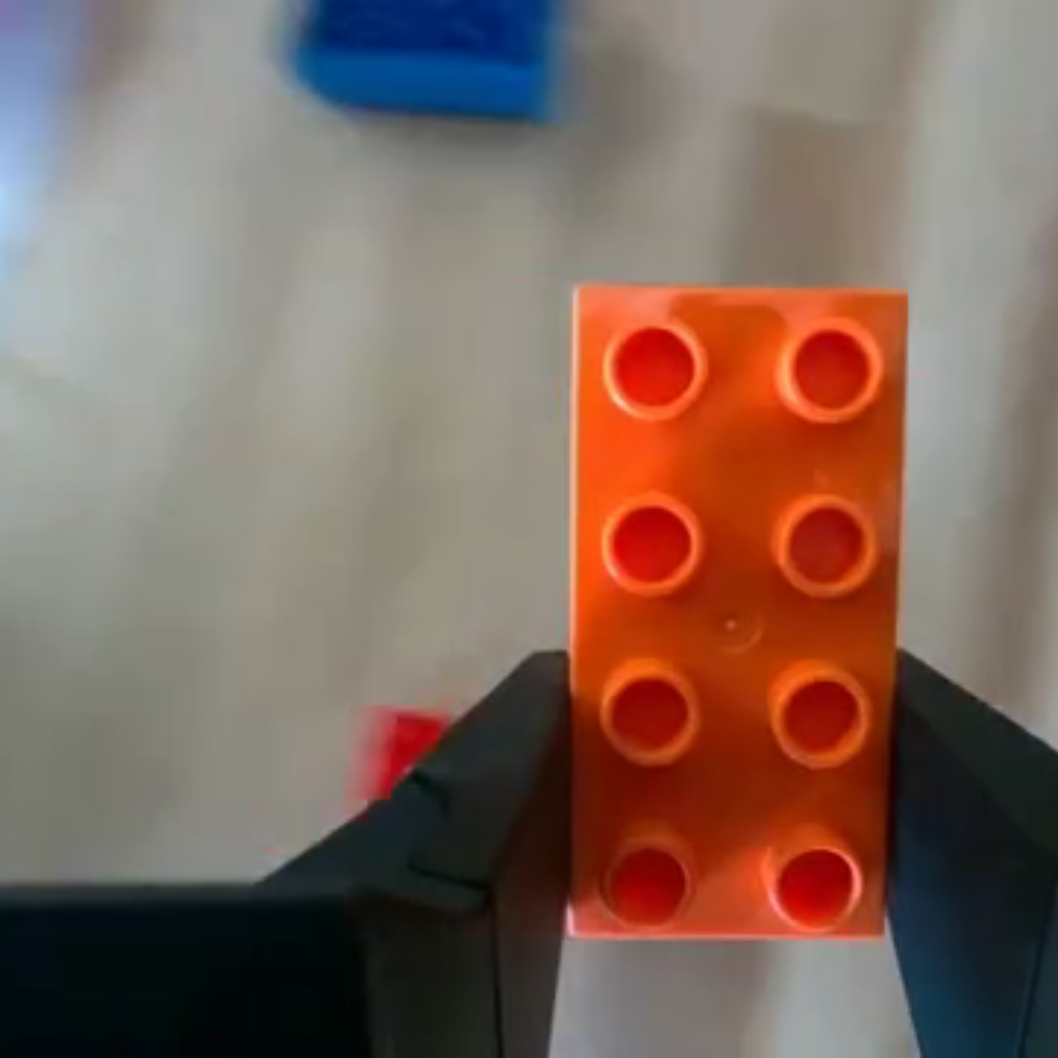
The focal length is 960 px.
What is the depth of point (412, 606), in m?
0.224
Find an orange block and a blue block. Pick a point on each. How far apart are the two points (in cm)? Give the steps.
Orange block: at (739, 383), depth ≈ 9.1 cm
Blue block: at (433, 57), depth ≈ 22.7 cm
Offset in the image plane ≈ 11.6 cm
Depth offset = 22.7 - 9.1 = 13.6 cm
Straight-line distance = √(offset in the image plane² + depth offset²) = √(11.6² + 13.6²) = 17.9 cm
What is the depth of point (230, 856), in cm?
22.0
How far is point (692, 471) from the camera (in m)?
0.091
